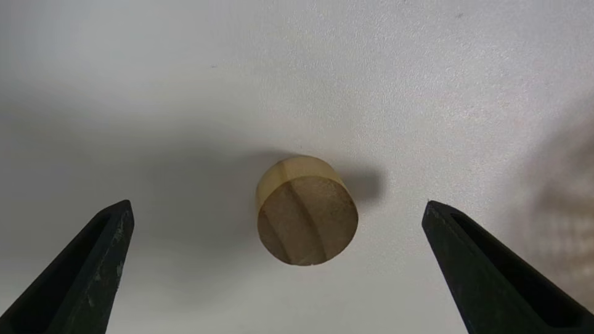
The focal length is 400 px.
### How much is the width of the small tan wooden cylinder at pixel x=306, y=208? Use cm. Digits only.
3.1

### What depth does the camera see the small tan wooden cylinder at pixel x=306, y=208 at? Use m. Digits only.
0.125

